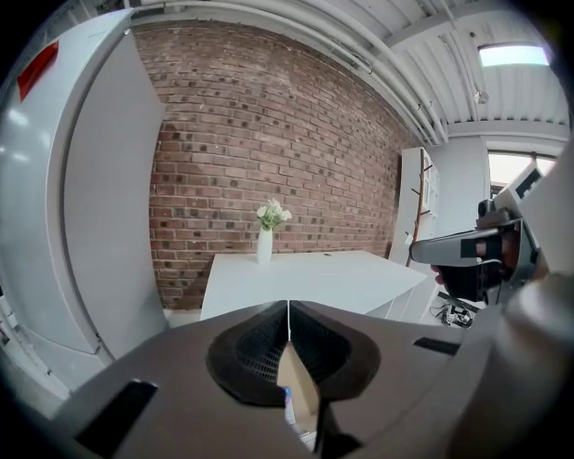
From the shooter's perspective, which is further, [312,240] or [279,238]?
[312,240]

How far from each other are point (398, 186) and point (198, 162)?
1.983 metres

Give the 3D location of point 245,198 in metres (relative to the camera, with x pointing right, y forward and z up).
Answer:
(-0.237, 0.772, 0.177)

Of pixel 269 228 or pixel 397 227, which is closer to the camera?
pixel 269 228

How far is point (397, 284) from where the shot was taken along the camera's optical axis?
575 millimetres

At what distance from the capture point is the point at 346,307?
41.2 centimetres

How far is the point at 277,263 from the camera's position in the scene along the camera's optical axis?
0.741 meters

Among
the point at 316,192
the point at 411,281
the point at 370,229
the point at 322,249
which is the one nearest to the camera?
the point at 411,281

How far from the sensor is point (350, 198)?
3.581 ft

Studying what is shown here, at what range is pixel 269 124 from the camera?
0.738 m

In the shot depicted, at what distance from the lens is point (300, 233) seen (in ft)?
3.138

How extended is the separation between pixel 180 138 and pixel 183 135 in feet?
0.092

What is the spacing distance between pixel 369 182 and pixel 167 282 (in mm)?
1739

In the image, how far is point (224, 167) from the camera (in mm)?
696

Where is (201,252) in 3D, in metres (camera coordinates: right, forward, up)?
(-0.486, 0.724, -0.128)

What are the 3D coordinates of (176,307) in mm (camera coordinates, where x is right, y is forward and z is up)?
(-716, 698, -496)

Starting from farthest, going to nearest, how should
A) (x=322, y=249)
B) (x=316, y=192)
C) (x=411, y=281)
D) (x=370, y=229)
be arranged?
1. (x=370, y=229)
2. (x=322, y=249)
3. (x=316, y=192)
4. (x=411, y=281)

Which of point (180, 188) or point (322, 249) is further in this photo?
point (322, 249)

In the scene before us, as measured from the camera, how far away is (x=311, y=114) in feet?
2.708

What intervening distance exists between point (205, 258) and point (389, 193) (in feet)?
5.929

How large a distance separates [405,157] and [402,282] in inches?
58.85

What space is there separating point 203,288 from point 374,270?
41.47 inches

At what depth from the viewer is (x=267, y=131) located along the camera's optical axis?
743 mm
